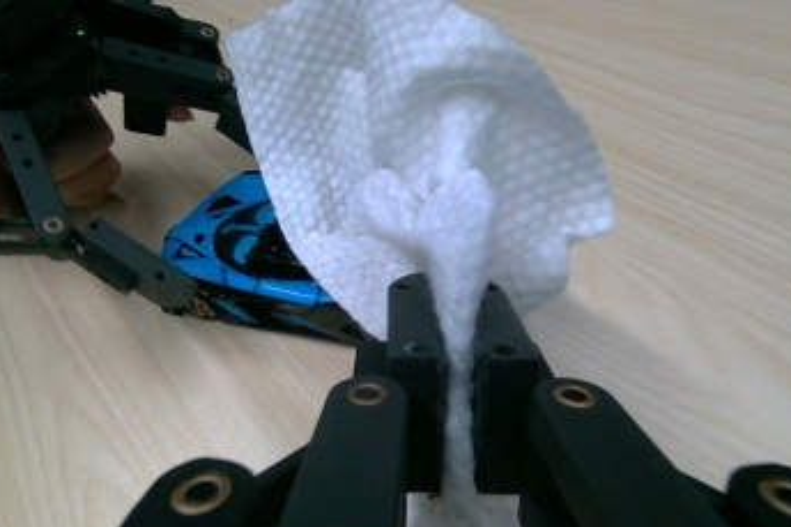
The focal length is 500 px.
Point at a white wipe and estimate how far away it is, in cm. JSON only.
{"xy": [421, 150], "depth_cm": 11.4}
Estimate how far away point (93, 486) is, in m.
0.168
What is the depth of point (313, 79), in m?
0.132
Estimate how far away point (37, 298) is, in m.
0.231
